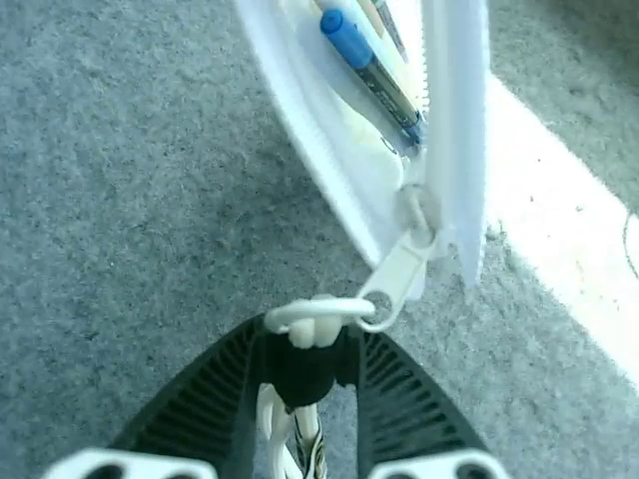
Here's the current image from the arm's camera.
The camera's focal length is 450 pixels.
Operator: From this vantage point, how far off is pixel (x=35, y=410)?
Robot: Pixel (x=35, y=410) sits about 0.193 metres away.
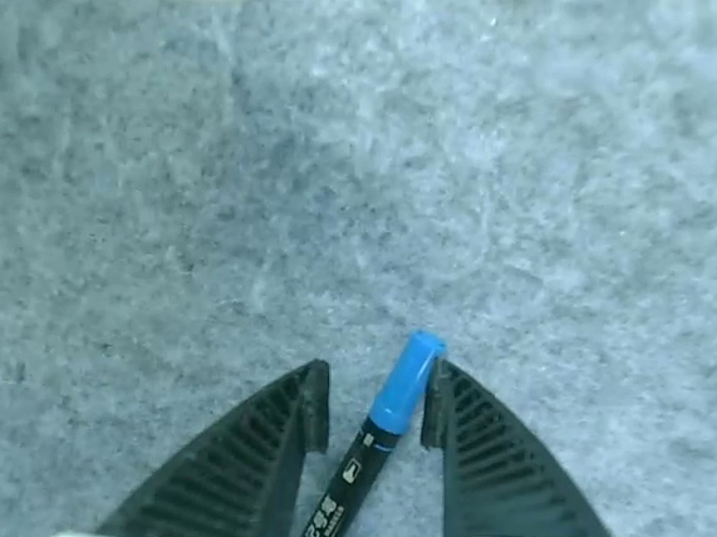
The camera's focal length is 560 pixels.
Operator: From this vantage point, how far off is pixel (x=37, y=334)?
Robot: Pixel (x=37, y=334) sits about 0.161 metres away.
